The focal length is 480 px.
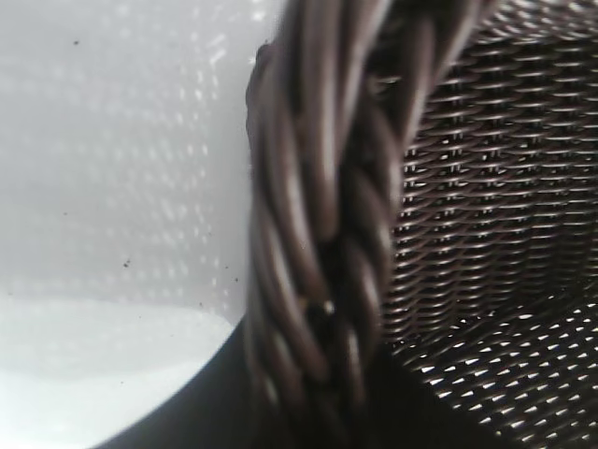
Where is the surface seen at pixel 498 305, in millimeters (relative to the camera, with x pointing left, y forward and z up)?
(-88, 221, -43)

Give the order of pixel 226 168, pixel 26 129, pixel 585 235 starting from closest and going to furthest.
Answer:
pixel 26 129
pixel 226 168
pixel 585 235

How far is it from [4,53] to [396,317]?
16.7 centimetres

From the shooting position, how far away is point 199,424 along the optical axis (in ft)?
0.207

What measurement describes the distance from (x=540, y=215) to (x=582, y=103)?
50mm

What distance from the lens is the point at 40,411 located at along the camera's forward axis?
197 mm

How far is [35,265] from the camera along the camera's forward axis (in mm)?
171

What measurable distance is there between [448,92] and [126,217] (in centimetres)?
12.6

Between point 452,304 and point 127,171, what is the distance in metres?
0.145

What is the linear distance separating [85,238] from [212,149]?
0.056 m

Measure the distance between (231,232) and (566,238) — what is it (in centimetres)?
15.5

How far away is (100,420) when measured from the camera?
0.211 meters

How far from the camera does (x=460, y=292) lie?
0.213m

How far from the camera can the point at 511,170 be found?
200mm

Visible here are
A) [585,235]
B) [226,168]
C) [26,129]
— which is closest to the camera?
[26,129]

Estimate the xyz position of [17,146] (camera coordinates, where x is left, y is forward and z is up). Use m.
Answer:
(0.091, 0.153, 0.020)

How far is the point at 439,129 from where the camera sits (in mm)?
179

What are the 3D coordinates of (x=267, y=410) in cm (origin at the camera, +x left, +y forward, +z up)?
(0.5, 6.8, -2.8)

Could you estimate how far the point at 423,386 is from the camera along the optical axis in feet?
0.262

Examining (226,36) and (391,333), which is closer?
(226,36)

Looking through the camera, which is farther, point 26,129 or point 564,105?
point 564,105

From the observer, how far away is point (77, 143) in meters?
0.159

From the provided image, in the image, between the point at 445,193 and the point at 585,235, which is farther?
the point at 585,235
